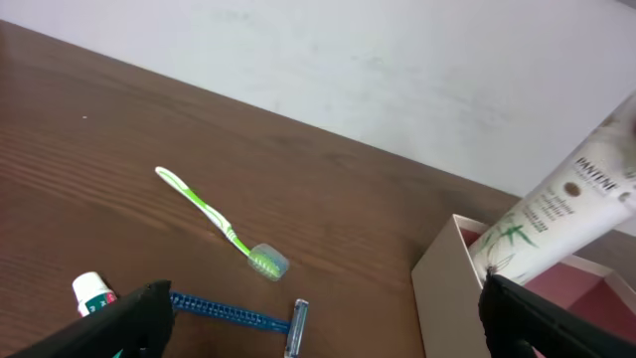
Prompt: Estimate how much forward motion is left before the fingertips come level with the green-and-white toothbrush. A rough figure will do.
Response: 164 millimetres from the fingertips.

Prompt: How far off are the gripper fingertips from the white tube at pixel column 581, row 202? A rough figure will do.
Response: 216 millimetres from the fingertips.

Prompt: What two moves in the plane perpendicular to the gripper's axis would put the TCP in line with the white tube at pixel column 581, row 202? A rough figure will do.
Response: It's 178 millimetres right and 37 millimetres down in the gripper's frame.

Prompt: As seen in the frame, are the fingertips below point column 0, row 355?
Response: No.

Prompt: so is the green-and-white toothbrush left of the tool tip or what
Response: Yes

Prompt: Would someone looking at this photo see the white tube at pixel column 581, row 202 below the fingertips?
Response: No.

